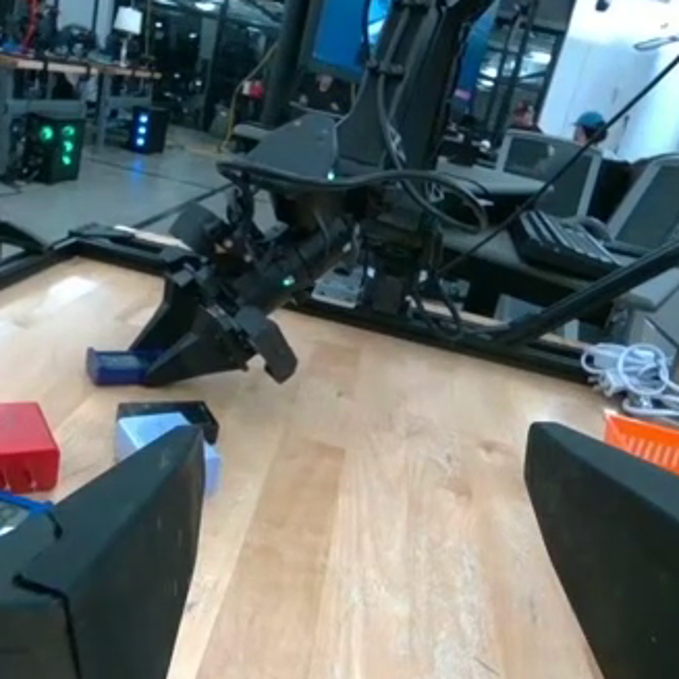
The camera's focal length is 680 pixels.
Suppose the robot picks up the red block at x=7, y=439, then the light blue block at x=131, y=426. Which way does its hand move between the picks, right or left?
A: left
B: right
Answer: B
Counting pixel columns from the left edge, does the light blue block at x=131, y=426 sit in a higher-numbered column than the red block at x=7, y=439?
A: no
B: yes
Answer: B
